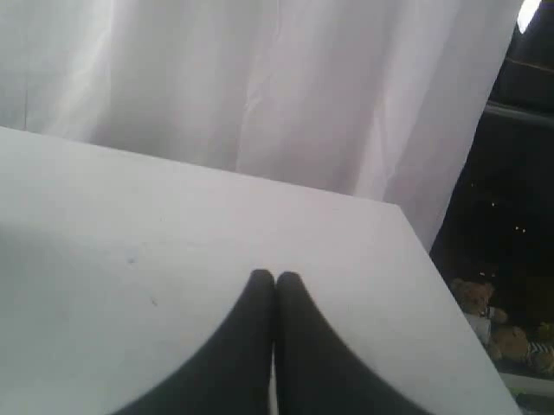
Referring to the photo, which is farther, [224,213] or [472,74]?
[472,74]

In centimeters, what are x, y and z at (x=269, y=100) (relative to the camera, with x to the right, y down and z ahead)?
(-1.2, -15.9, 76.8)

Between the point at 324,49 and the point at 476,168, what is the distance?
0.937 m

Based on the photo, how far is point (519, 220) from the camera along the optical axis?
4.998ft

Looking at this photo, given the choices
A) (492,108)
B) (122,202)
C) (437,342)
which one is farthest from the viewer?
(492,108)

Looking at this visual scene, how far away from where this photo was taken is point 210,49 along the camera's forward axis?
2.398 ft

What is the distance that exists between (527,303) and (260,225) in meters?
1.455

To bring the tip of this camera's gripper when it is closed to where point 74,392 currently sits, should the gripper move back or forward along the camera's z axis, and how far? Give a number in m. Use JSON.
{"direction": "forward", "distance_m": 0.188}

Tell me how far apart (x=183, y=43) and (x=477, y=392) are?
64.4 centimetres

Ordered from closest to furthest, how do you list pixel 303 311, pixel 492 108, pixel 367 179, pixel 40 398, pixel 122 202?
pixel 303 311 < pixel 40 398 < pixel 122 202 < pixel 367 179 < pixel 492 108

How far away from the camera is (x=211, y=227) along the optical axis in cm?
56.0

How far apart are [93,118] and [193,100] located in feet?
0.621

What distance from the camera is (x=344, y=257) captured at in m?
0.563

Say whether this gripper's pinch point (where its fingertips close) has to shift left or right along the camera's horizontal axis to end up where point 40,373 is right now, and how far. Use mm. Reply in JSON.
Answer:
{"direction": "left", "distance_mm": 173}

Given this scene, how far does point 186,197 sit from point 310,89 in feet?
1.003

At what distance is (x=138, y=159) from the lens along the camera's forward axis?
716mm

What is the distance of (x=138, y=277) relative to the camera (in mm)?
438

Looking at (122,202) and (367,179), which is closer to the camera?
(122,202)

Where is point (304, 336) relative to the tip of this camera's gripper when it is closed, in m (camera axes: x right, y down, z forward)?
(0.006, -0.003, -0.037)

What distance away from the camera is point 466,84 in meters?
0.747

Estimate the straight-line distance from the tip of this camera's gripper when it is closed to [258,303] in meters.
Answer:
0.026

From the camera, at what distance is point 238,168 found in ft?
2.668

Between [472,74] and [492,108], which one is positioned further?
[492,108]

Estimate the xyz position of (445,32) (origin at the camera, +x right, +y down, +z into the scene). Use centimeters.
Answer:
(27.9, -25.8, 70.9)

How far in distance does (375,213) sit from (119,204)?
40.4 cm

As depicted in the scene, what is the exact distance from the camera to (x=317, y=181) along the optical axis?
0.832m

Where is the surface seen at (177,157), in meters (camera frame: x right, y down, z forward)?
(-0.185, -0.059, 0.802)
